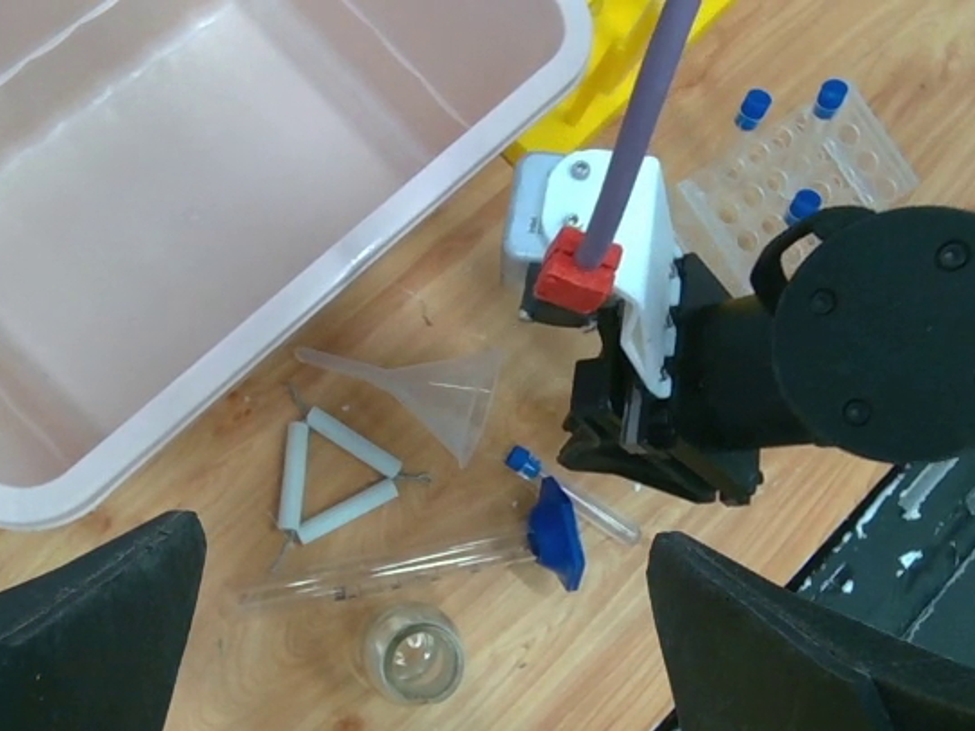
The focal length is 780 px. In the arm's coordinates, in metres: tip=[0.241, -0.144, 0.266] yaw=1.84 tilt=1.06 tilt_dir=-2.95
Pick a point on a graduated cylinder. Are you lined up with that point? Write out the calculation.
Graduated cylinder: at (407, 573)
Going straight down, the gripper lands at: (356, 564)
Offset right in the image ≈ 0.027 m
Offset up in the image ≈ -0.004 m
Image right, in the arm's axes = (cos(yaw), sin(yaw)) = (cos(1.84), sin(1.84)) = (-0.266, 0.964)
Image up, in the arm's axes = (-sin(yaw), cos(yaw)) = (-0.964, -0.266)
Move = offset right · image right + offset up · image up = 0.027 · (-0.266, 0.964) + (-0.004) · (-0.964, -0.266) = (-0.003, 0.027) m
New position = tip + move = (0.241, -0.144) + (-0.003, 0.027) = (0.238, -0.117) m
Distance to move = √((-0.003)² + 0.027²) = 0.027 m
Lined up (within 0.02 m)? 0.027 ≥ 0.02, so no
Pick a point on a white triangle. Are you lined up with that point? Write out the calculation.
White triangle: at (328, 478)
Going straight down, the gripper lands at: (356, 564)
Offset right in the image ≈ -0.016 m
Offset up in the image ≈ 0.043 m
Image right, in the arm's axes = (cos(yaw), sin(yaw)) = (cos(1.84), sin(1.84)) = (-0.266, 0.964)
Image up, in the arm's axes = (-sin(yaw), cos(yaw)) = (-0.964, -0.266)
Move = offset right · image right + offset up · image up = -0.016 · (-0.266, 0.964) + 0.043 · (-0.964, -0.266) = (-0.037, -0.027) m
New position = tip + move = (0.241, -0.144) + (-0.037, -0.027) = (0.204, -0.171) m
Distance to move = √((-0.037)² + (-0.027)²) = 0.046 m
Lined up (within 0.02 m)? 0.046 ≥ 0.02, so no
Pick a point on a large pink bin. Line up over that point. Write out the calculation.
Large pink bin: at (99, 198)
Going straight down, the gripper lands at: (356, 564)
Offset right in the image ≈ -0.141 m
Offset up in the image ≈ 0.182 m
Image right, in the arm's axes = (cos(yaw), sin(yaw)) = (cos(1.84), sin(1.84)) = (-0.266, 0.964)
Image up, in the arm's axes = (-sin(yaw), cos(yaw)) = (-0.964, -0.266)
Move = offset right · image right + offset up · image up = -0.141 · (-0.266, 0.964) + 0.182 · (-0.964, -0.266) = (-0.138, -0.184) m
New position = tip + move = (0.241, -0.144) + (-0.138, -0.184) = (0.103, -0.328) m
Distance to move = √((-0.138)² + (-0.184)²) = 0.230 m
Already lined up (within 0.02 m)? 0.230 ≥ 0.02, so no
